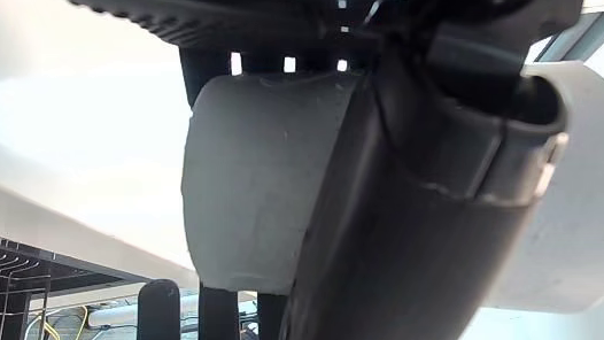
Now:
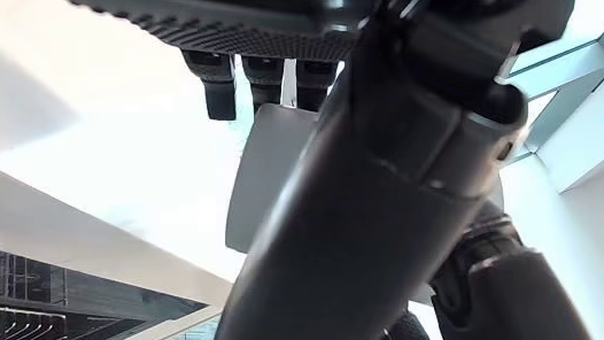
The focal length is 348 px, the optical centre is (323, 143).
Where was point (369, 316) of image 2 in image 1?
on the gripper
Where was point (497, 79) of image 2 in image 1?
on the gripper
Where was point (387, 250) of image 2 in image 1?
on the gripper
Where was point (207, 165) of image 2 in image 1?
hidden
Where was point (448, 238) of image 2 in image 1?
on the gripper
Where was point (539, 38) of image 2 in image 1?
on the gripper
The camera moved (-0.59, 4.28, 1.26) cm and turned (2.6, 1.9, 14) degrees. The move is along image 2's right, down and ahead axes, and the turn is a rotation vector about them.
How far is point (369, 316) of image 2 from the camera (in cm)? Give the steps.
Same point in image 1: it moves with the camera, so can't triangulate
Estimated depth ≈ 7.0 cm
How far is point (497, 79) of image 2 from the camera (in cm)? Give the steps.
Same point in image 1: it moves with the camera, so can't triangulate
Estimated depth ≈ 5.7 cm
